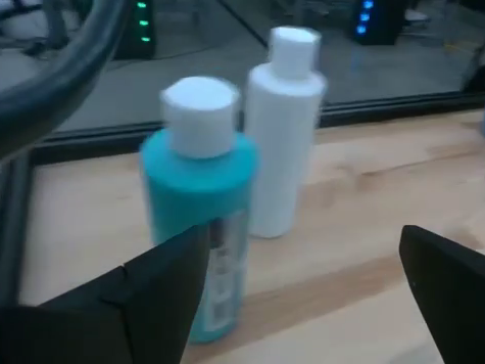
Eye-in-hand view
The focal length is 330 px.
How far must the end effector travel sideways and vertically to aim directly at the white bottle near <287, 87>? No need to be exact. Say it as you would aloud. Left by one centimetre / up by four centimetres
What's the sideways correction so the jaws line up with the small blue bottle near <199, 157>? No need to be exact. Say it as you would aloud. Left by four centimetres
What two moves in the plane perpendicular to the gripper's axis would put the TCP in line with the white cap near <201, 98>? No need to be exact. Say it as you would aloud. Left by four centimetres / up by four centimetres
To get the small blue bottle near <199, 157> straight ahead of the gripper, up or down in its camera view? Up
